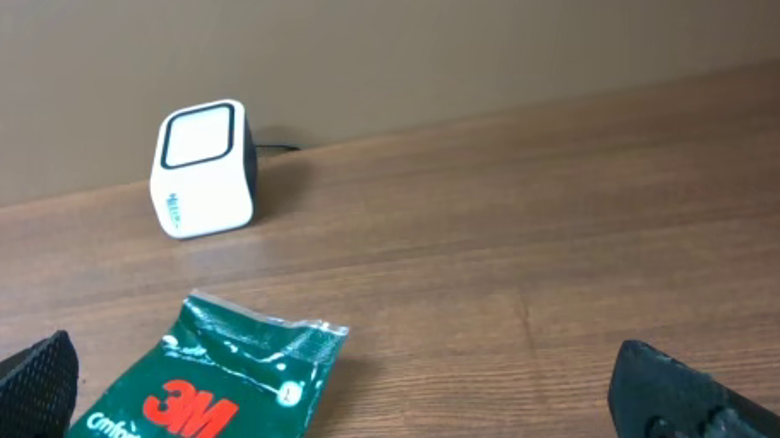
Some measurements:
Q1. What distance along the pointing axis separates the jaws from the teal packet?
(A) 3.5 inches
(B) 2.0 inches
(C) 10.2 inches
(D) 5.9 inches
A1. D

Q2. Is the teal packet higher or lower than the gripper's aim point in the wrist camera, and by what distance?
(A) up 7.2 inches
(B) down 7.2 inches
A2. B

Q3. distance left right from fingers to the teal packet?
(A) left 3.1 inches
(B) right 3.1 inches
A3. A

